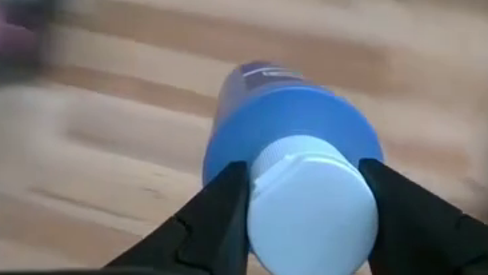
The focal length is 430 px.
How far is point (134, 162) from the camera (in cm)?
33.0
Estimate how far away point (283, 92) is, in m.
0.112
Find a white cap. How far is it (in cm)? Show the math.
Location: (311, 206)
Endpoints: (248, 210), (376, 210)
Size in pixels = 376 - 248 = 128 px
Actual size ≈ 2.6 cm
Distance from the camera = focal length × actual size / size in pixels = 430 × 2.6 / 128 = 8.7 cm
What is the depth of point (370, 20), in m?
0.310
